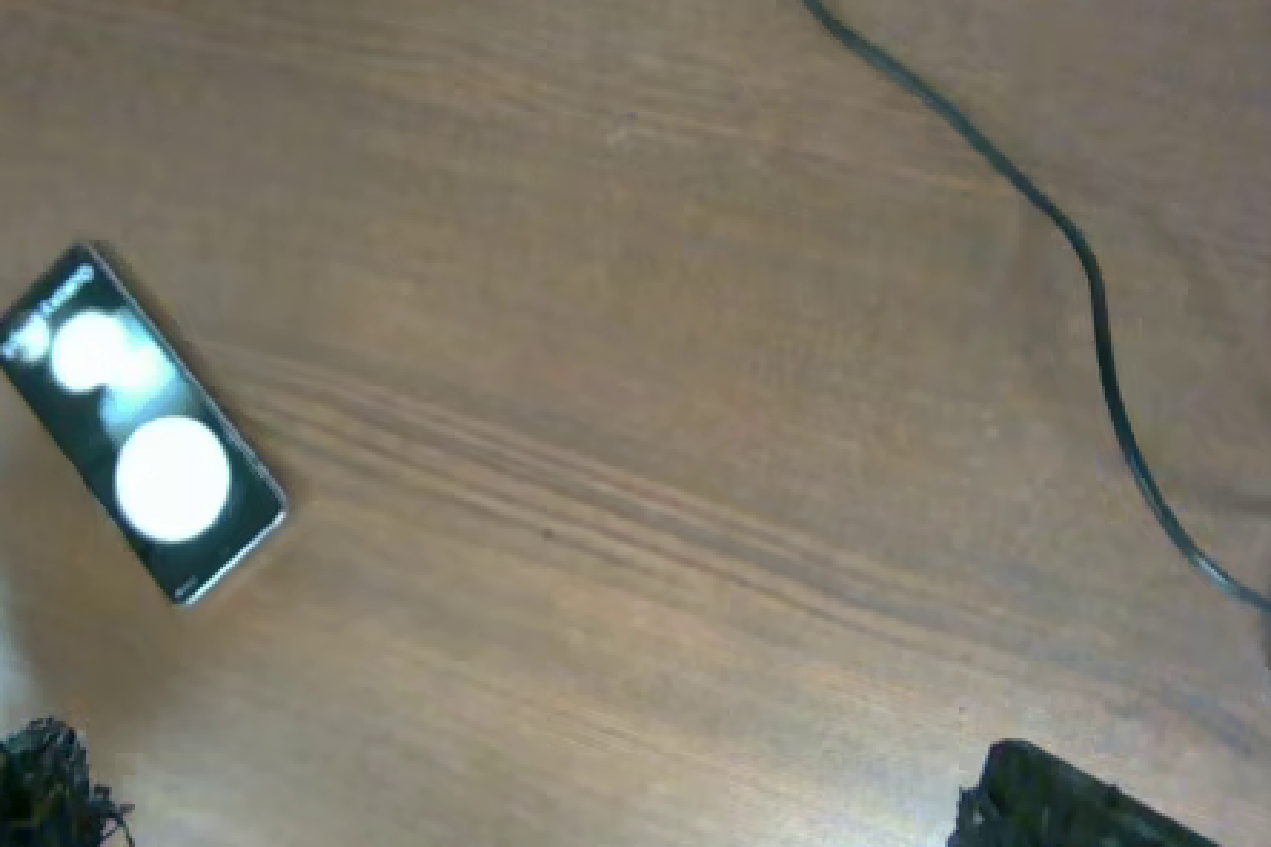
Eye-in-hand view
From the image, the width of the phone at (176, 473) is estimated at 7.2 centimetres.
